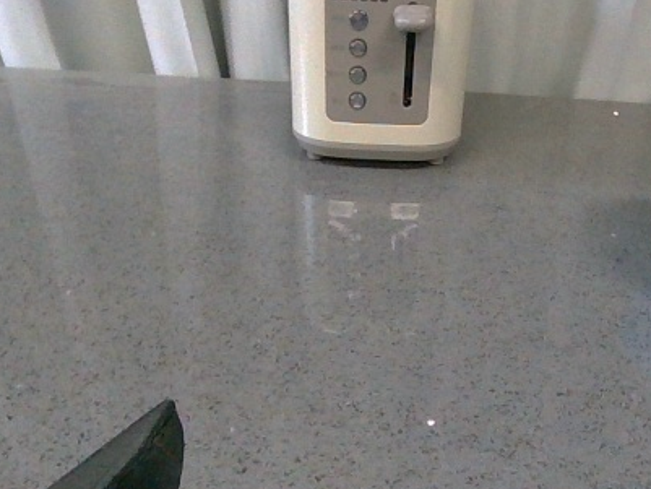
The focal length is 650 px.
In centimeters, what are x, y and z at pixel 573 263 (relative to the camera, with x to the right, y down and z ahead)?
(17.1, 1.3, 43.3)

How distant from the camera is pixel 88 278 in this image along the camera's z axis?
0.422m

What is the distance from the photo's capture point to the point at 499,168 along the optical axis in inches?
22.82

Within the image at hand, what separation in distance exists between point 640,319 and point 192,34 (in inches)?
24.22

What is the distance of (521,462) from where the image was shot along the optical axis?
0.278 metres

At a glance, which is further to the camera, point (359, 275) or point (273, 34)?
point (273, 34)

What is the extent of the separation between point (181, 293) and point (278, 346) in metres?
0.083

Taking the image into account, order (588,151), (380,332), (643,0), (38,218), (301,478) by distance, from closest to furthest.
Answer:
(301,478) → (380,332) → (38,218) → (588,151) → (643,0)

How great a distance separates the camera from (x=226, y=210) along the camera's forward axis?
0.507 meters

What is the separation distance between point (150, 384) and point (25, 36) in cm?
64.0

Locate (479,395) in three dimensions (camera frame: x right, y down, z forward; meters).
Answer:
(0.078, 0.077, 0.320)

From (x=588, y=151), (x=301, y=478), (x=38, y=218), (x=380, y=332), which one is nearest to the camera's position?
(x=301, y=478)

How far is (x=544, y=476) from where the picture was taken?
27.0cm

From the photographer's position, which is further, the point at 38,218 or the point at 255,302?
the point at 38,218

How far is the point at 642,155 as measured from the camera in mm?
617

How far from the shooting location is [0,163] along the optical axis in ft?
1.931

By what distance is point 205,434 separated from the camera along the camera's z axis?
29.8cm

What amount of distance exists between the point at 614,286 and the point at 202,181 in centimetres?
33.6

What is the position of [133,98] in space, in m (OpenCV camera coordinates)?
(-0.211, -0.161, 0.754)

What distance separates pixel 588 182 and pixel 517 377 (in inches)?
11.20

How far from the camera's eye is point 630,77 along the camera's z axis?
2.409 feet

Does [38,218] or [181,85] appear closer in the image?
[38,218]

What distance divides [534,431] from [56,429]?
22.3 centimetres
